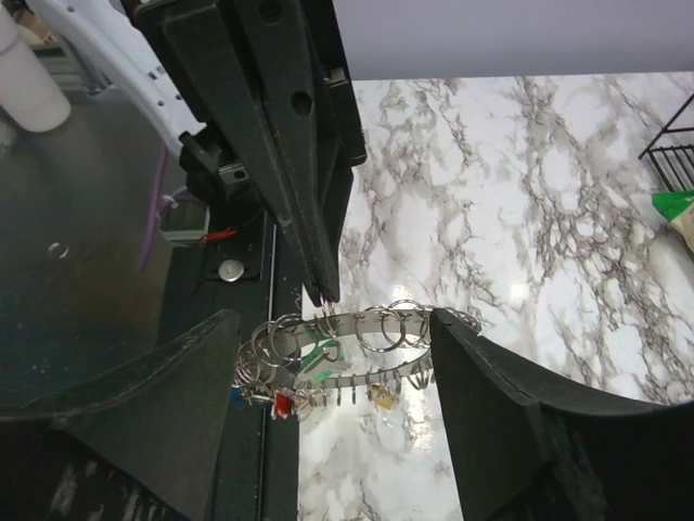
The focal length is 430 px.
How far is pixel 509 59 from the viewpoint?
69.2cm

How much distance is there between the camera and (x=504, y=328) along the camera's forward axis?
1.573ft

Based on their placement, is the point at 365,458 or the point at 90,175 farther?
the point at 90,175

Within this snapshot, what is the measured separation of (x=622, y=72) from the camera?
71.8 centimetres

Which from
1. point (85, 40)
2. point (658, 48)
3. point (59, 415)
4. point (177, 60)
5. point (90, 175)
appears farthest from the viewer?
point (658, 48)

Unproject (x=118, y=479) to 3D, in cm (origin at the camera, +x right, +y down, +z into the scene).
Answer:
(-3.8, 3.6, 7.0)

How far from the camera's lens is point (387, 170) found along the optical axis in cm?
59.1

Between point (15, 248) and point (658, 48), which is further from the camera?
point (658, 48)

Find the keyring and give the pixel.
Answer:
(374, 321)

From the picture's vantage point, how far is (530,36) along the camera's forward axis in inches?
26.03

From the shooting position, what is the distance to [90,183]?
1.916ft

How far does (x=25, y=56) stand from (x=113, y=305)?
361mm

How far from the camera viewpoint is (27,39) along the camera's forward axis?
69.0cm

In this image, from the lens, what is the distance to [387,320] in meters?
0.189

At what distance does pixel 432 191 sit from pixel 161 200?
1.196ft

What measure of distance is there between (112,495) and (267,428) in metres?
0.391

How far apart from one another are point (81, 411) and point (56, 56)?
0.864 metres

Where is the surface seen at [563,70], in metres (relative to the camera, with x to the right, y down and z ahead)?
(0.362, -0.326, 0.714)
